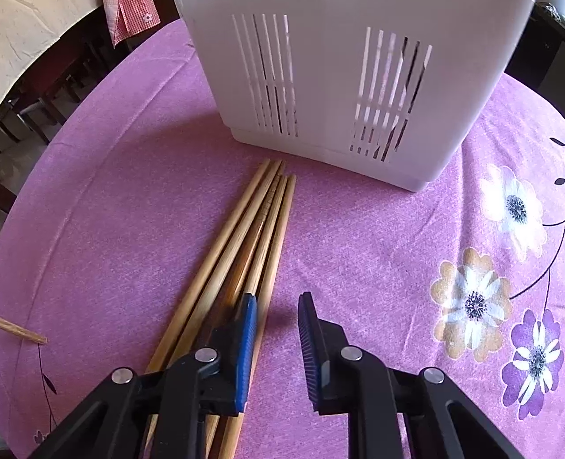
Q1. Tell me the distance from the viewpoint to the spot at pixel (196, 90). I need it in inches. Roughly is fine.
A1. about 8 inches

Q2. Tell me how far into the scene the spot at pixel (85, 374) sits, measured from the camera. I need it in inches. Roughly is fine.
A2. about 5 inches

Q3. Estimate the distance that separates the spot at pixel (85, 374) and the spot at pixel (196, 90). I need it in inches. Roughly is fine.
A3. about 9 inches

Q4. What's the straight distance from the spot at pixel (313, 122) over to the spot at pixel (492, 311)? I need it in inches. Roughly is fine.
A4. about 6 inches

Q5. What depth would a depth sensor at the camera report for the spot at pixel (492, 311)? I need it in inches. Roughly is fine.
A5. about 5 inches

